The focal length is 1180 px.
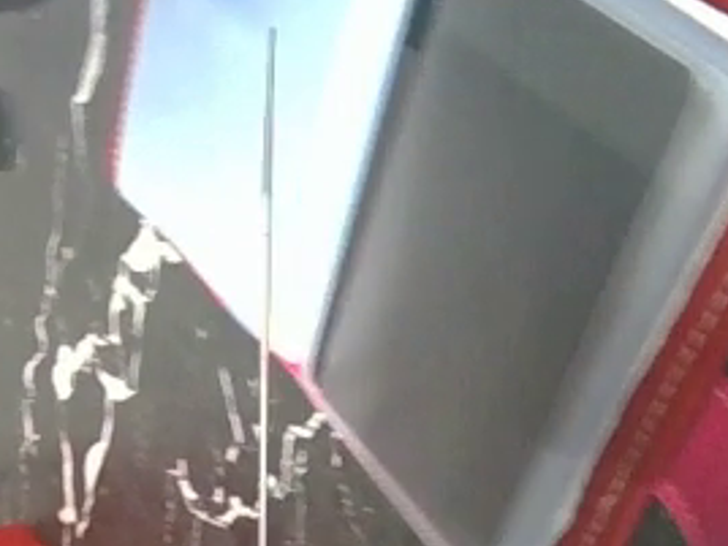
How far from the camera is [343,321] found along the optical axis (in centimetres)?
20.7

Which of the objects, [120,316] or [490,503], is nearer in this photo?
[490,503]

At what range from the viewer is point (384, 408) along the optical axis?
20.0 centimetres

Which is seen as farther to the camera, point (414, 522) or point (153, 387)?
point (153, 387)

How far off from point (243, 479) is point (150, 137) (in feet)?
0.258

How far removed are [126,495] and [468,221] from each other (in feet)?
0.581

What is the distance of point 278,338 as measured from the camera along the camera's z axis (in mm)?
226

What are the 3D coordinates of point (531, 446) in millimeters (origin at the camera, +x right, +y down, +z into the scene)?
(24, 26, 173)

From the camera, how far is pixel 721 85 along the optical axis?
141 millimetres

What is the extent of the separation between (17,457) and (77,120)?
0.441 feet

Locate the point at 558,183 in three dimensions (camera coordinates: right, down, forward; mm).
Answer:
(25, -11, 162)

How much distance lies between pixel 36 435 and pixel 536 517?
23.4 cm

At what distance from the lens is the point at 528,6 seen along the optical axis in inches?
6.43

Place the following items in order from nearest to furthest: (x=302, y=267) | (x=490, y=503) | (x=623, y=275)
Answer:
(x=623, y=275)
(x=490, y=503)
(x=302, y=267)

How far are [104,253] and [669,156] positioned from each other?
192 mm

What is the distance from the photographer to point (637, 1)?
15.1 centimetres

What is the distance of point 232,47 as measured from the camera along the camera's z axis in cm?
22.4

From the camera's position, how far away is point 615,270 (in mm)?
156

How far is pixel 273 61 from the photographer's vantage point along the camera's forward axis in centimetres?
21.5

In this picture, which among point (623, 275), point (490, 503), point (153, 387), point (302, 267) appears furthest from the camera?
point (153, 387)

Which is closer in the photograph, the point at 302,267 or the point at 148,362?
the point at 302,267

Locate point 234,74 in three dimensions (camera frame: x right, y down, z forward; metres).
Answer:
(-0.025, -0.036, 0.225)

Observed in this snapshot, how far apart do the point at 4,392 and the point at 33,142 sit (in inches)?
3.82
